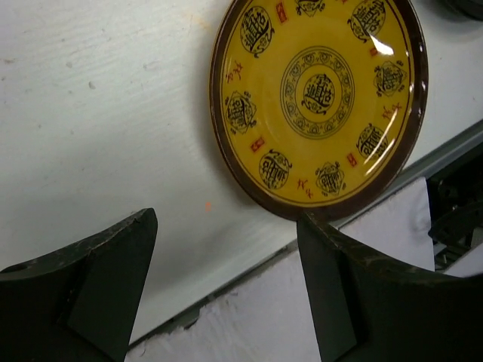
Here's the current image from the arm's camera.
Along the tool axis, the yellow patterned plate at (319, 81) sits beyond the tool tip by 81 mm.
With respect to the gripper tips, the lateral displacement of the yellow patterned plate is 56 mm to the right.
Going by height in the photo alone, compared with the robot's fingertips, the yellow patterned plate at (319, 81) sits higher.
